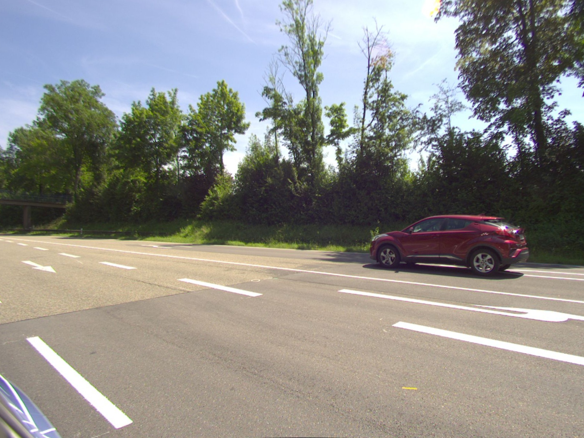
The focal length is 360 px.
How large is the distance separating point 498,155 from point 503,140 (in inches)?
30.3

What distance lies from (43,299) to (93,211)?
49.4 m

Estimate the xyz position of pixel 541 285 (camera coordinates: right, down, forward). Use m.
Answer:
(5.26, 1.37, 7.45)

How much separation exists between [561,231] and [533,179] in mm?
10913

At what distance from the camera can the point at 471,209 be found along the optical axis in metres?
18.1

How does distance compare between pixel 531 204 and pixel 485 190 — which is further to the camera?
pixel 485 190

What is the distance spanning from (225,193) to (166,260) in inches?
779

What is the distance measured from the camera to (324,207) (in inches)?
966

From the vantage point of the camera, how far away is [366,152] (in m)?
23.5

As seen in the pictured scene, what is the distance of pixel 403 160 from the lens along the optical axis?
22890mm

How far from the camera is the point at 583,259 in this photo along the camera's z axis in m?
7.78

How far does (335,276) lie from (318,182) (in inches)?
679

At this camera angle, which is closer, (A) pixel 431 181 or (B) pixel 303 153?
(A) pixel 431 181

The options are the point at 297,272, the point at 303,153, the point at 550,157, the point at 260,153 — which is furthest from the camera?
the point at 260,153

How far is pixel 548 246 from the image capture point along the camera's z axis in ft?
26.1

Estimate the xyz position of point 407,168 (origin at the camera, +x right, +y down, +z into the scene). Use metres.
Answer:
(6.99, -2.96, 21.65)

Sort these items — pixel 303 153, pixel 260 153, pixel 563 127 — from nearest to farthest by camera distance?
pixel 563 127 → pixel 303 153 → pixel 260 153

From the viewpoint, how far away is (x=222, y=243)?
2473cm

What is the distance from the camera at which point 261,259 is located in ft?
45.5

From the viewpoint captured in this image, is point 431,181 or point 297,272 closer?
point 297,272

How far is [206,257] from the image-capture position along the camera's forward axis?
1495 centimetres

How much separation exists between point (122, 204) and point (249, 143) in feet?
72.0

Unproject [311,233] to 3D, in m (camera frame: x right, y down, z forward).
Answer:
(1.25, 0.93, 23.46)
